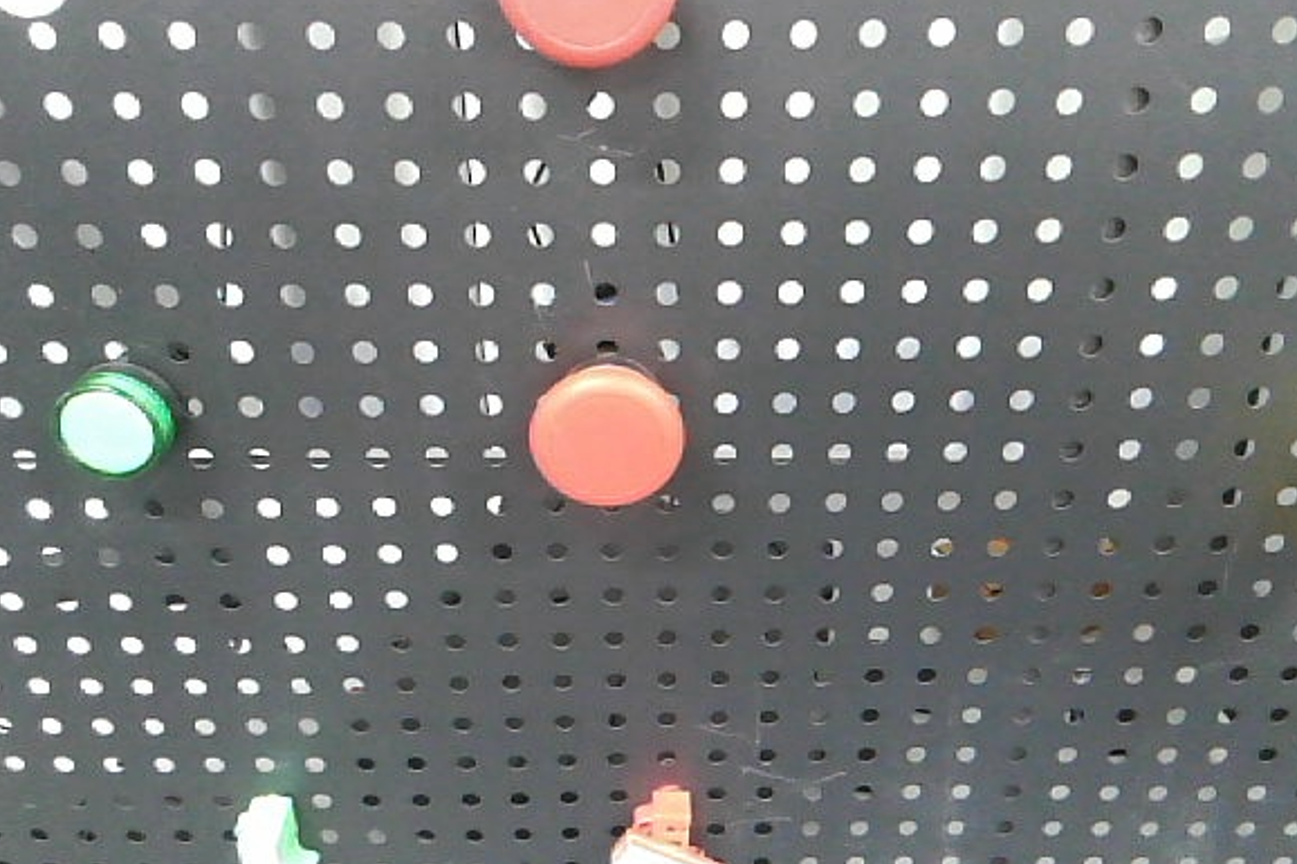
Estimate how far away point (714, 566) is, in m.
0.319
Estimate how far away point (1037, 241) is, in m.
0.278
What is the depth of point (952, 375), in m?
0.293
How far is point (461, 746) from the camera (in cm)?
34.8
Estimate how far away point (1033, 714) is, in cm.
34.7
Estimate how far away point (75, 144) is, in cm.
26.3
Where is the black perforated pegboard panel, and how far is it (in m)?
(999, 261), 0.280 m
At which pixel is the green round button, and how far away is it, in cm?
(104, 423), 28.3 cm
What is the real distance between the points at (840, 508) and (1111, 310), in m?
0.089
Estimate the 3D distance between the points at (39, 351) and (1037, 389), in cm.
26.3
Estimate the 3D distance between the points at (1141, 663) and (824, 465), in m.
0.125
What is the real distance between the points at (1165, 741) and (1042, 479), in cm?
10.9
